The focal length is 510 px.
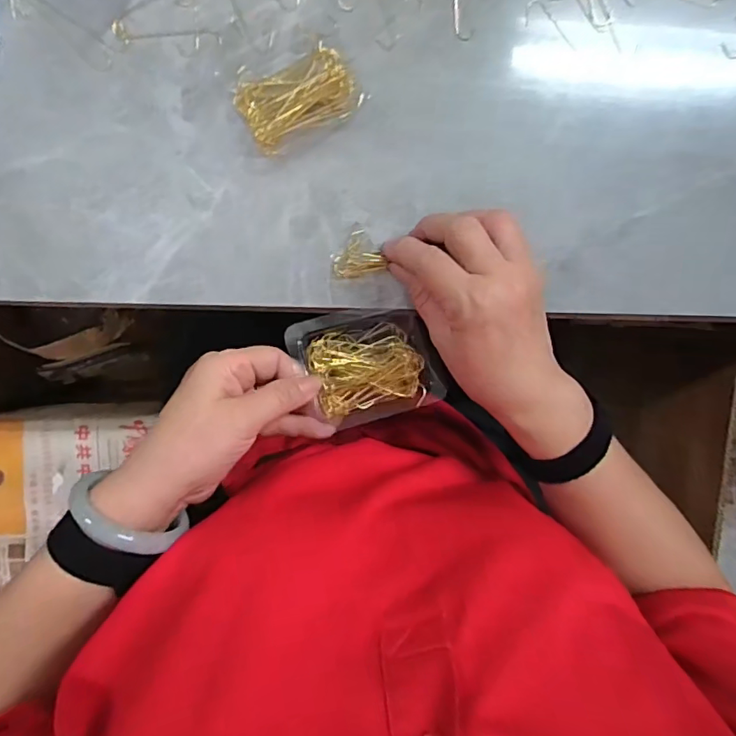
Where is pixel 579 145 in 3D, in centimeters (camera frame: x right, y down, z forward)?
(13.9, -14.6, 33.3)

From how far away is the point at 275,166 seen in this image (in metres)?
0.319

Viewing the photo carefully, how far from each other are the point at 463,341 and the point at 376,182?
0.119m

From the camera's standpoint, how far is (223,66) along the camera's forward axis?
0.309 meters

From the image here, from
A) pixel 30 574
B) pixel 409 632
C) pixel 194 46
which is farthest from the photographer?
pixel 194 46

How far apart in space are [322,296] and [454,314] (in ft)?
0.301

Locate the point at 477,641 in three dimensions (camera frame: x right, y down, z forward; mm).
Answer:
(47, 117, 218)

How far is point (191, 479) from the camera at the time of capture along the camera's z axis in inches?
11.01

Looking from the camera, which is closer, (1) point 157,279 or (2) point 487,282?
(2) point 487,282

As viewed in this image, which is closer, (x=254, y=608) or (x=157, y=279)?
(x=254, y=608)

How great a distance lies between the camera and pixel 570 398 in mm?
316

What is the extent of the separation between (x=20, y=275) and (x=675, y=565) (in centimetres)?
45.7

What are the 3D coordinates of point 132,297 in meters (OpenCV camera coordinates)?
(-0.148, -0.045, 0.321)

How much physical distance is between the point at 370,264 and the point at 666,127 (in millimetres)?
212

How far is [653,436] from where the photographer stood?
0.561 m

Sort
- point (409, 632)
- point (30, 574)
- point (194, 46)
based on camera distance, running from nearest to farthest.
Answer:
point (409, 632) < point (30, 574) < point (194, 46)

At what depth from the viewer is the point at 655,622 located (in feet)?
0.989

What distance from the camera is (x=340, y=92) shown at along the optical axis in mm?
301

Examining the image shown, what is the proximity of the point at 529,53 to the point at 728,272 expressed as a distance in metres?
0.212

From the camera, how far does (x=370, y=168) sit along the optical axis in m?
0.323

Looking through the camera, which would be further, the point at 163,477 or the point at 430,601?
the point at 163,477

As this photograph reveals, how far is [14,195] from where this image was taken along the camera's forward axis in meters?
0.311

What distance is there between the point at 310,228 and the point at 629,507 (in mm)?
277
